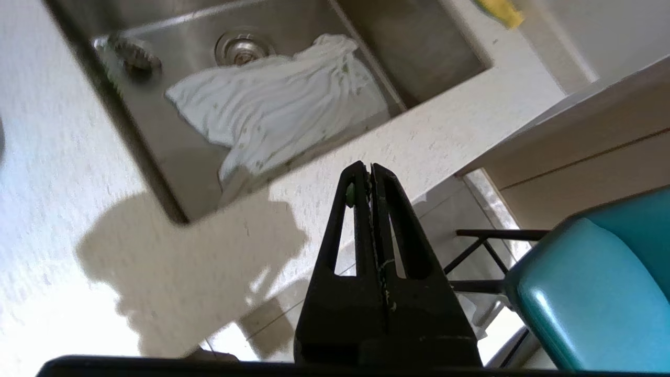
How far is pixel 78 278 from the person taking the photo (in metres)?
0.284

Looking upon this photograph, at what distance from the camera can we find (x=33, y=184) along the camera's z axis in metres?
0.294

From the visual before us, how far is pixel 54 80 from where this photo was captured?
1.050 ft

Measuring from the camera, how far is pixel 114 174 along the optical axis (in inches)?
12.34

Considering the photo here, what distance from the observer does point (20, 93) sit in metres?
0.309

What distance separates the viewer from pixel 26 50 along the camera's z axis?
321mm

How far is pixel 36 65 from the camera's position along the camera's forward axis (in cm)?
31.9

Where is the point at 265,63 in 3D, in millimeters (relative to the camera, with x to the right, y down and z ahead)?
(-136, -237, 641)

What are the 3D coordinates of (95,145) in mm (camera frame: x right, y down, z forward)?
(-226, -40, 315)

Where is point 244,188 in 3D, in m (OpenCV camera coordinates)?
(-0.151, 0.001, 0.552)

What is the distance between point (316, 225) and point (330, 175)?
6.1cm

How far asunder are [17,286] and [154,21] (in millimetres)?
523

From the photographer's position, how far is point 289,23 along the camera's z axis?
708 millimetres

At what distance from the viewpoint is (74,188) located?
0.988 feet
